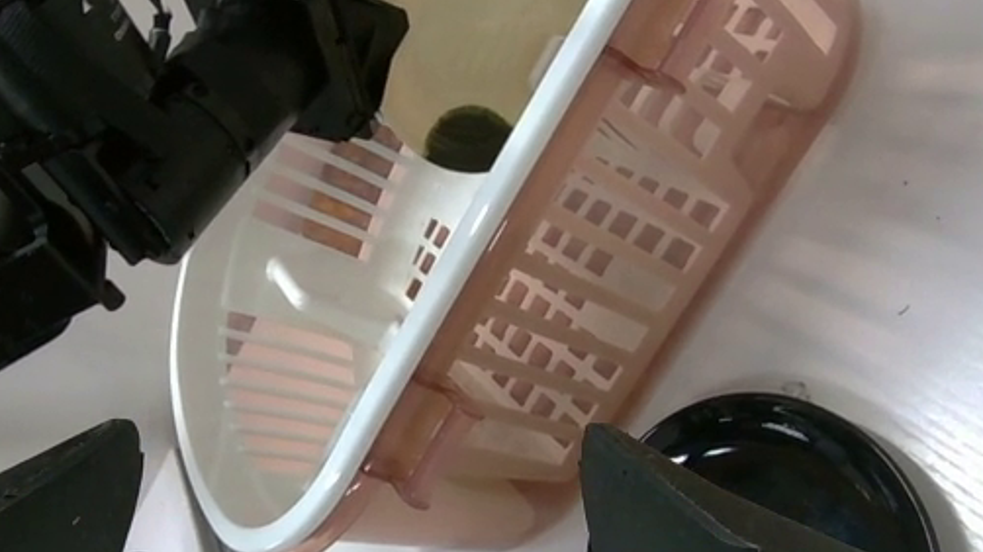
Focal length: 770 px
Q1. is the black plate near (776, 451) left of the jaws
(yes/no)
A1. No.

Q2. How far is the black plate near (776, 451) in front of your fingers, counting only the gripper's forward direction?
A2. 9 cm.

